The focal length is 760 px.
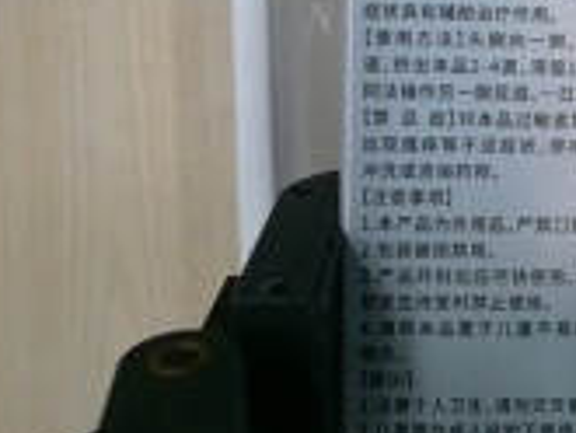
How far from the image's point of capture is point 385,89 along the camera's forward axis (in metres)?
0.083

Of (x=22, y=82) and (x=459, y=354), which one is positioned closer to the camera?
(x=459, y=354)

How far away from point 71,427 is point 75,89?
0.126 metres

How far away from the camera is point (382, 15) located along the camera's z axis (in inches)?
3.24

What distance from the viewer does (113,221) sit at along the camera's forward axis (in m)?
0.296

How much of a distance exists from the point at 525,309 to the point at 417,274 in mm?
13

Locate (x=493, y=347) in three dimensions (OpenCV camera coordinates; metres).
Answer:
(0.023, 0.015, 0.083)

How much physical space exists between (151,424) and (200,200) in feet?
0.750

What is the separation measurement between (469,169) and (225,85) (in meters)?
0.213

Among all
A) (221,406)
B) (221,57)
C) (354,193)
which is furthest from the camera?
(221,57)

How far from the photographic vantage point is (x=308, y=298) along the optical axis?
7.2cm

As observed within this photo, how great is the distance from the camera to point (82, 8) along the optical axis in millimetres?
297

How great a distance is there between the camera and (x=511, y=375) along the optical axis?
0.083m

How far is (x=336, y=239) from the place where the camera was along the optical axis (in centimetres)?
8.6

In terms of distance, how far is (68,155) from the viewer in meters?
0.298

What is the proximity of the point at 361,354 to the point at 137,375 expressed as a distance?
2.7 centimetres

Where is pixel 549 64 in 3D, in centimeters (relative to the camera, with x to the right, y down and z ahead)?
(2.9, -1.7, 8.0)

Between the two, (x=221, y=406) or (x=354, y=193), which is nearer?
(x=221, y=406)

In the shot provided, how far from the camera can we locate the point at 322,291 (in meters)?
0.076

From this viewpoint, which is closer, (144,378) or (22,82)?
(144,378)

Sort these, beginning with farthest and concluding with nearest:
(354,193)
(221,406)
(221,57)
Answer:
(221,57) → (354,193) → (221,406)

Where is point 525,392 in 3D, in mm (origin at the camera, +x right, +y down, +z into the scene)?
(27, 20, 83)
